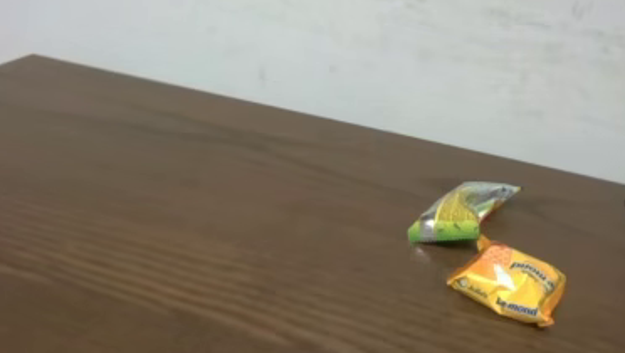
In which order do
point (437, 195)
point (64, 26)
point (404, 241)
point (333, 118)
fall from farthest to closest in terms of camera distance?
point (64, 26) → point (333, 118) → point (437, 195) → point (404, 241)

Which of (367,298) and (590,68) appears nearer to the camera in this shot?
(367,298)

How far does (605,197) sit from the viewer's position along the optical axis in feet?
1.78

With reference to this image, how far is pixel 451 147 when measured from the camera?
0.61 meters

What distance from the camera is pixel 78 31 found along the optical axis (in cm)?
75.5

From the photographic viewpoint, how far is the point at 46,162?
50.2cm

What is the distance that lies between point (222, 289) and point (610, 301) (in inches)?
11.35

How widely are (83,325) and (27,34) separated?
1.878 ft

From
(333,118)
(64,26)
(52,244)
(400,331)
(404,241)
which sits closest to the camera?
(400,331)

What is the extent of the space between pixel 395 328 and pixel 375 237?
10.4 cm

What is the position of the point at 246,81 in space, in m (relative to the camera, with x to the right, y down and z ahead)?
(-0.079, -0.116, 0.706)

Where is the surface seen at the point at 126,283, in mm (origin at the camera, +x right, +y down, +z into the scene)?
(-119, 70, 369)

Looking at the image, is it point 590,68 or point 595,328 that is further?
point 590,68

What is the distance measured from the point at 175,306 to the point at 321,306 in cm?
9.2

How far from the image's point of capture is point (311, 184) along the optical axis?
0.51m

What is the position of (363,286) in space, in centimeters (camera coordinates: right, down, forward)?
(3.7, 7.8, 38.3)

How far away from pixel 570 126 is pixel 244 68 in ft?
1.30

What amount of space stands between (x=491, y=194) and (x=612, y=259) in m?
0.12

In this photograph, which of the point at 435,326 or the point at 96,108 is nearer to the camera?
the point at 435,326

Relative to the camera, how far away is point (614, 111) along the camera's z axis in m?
0.57

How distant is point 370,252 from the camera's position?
1.375 feet

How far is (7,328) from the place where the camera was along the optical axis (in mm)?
329

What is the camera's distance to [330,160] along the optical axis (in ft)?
1.83
